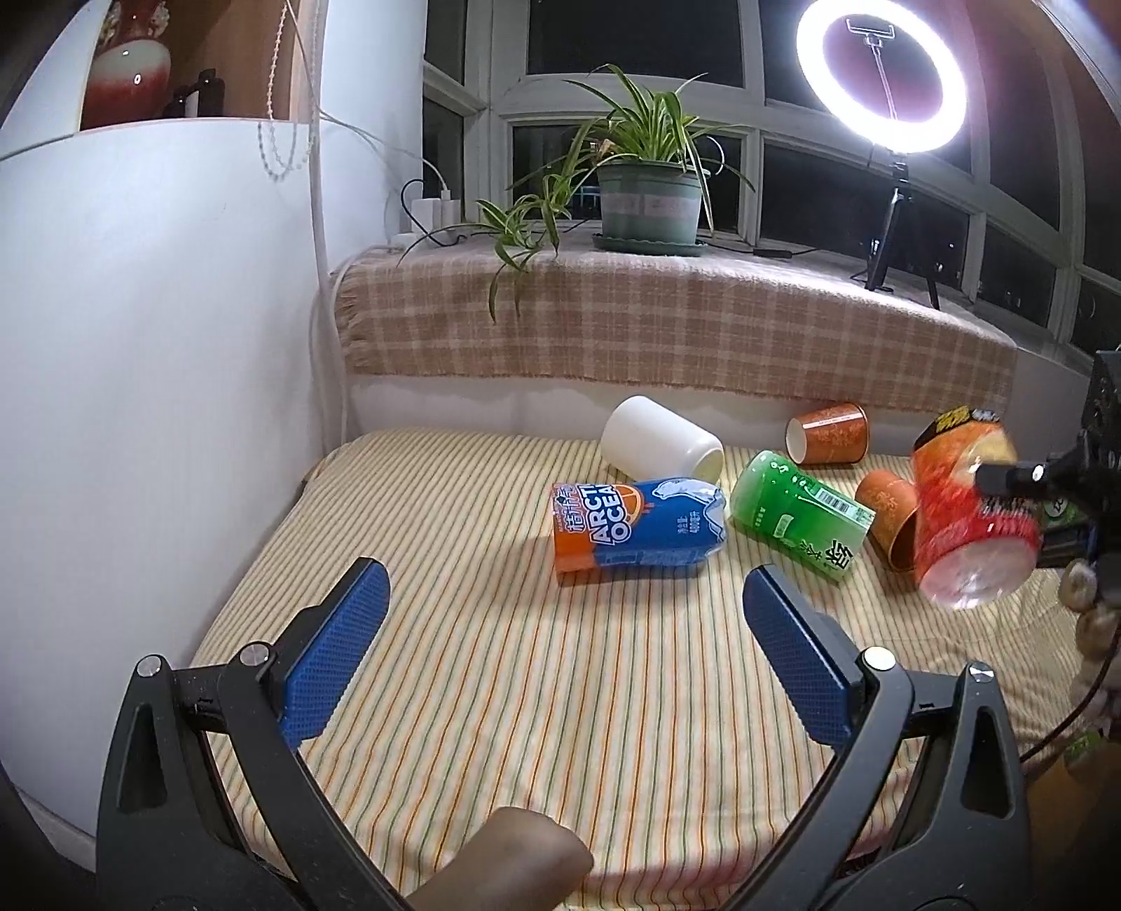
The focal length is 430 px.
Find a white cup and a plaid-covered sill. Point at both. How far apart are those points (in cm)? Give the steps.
White cup: pixel (663, 449), depth ≈ 35.0 cm
Plaid-covered sill: pixel (666, 330), depth ≈ 42.4 cm
Offset across the image ≈ 12.3 cm
Depth offset = 42.4 - 35.0 = 7.4 cm
Distance = √(offset across the image² + depth offset²) = √(12.3² + 7.4²) = 14.4 cm
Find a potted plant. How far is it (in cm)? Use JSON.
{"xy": [649, 190], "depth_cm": 43.4}
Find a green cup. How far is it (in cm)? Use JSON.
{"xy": [799, 516], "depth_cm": 29.0}
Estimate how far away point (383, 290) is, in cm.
43.2
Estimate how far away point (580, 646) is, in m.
0.253
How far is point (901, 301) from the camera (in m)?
0.388
